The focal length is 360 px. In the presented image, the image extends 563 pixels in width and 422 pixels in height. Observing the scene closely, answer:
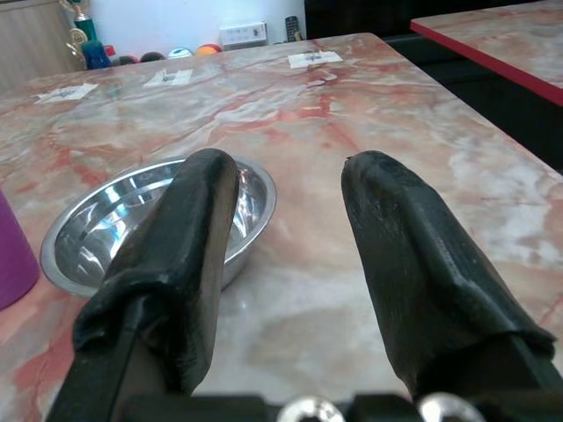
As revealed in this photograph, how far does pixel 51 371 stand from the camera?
0.19 metres

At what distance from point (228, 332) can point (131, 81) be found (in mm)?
685

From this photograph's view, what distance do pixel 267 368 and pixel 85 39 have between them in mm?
1380

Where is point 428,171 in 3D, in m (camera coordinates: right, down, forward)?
(0.133, -0.030, 0.313)

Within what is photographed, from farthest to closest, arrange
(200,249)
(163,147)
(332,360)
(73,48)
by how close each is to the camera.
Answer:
(73,48), (163,147), (332,360), (200,249)

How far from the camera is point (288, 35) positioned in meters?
1.30

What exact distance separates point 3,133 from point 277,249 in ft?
1.79

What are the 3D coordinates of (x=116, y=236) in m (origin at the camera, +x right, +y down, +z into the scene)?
(-0.116, 0.023, 0.249)

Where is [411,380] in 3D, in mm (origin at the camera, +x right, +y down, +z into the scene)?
(26, 34, 68)

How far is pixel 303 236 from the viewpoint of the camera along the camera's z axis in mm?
259

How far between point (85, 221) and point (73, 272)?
40 millimetres

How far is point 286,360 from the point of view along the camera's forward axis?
0.18 m

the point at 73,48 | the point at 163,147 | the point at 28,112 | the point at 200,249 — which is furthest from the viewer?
the point at 73,48

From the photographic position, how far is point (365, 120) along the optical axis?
0.42m

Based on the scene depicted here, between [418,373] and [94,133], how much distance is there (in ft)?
1.77

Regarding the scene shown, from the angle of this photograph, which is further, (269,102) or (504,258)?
(269,102)

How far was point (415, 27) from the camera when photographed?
0.81 metres

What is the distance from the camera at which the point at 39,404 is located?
17.9 centimetres

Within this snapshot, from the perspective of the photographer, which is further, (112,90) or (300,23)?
(300,23)

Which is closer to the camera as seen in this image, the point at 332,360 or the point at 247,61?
the point at 332,360

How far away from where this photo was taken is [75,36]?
3.914ft

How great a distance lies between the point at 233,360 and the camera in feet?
0.60
